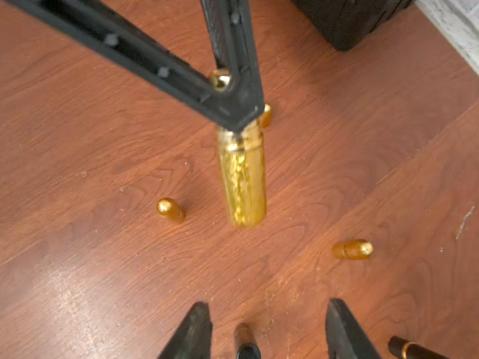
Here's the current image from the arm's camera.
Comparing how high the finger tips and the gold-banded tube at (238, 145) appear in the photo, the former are lower.
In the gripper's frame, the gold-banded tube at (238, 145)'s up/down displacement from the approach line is 4.0 cm up.
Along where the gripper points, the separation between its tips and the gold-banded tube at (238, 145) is 3.9 cm.
